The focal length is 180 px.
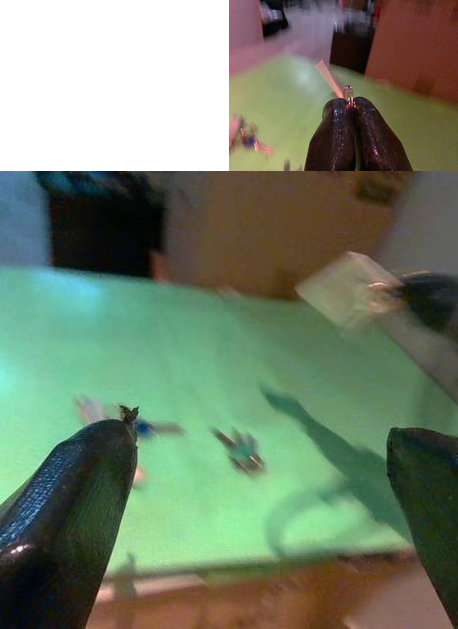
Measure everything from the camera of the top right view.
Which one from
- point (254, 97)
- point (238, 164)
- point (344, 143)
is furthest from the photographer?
point (254, 97)

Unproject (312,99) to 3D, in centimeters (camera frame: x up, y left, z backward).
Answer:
(-3.1, 6.8, -38.2)

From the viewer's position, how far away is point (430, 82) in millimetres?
456

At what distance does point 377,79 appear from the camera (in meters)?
0.499

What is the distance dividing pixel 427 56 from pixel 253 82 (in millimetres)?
418

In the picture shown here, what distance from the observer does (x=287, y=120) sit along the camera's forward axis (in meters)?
0.316

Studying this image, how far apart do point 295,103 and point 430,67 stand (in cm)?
33.2

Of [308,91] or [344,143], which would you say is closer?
[344,143]

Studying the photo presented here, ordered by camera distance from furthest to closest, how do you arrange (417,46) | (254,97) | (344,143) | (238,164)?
(417,46), (254,97), (238,164), (344,143)

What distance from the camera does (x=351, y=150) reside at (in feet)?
0.197

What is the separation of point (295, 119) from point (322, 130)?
10.64 inches

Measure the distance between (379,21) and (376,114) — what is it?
1.324 ft

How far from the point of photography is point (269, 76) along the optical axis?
43.4 cm

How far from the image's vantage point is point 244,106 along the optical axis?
32.5cm

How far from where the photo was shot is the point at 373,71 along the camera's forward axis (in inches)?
19.44

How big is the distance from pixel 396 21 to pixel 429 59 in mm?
120

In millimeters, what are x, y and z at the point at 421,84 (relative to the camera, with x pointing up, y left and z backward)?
(1, -203, -465)

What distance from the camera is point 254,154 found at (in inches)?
9.62

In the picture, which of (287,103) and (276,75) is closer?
(287,103)

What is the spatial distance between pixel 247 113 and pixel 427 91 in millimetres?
425

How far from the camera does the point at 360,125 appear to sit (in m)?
0.072

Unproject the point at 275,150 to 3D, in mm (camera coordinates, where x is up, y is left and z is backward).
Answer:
(-98, 101, -256)

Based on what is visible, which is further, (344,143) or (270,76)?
(270,76)
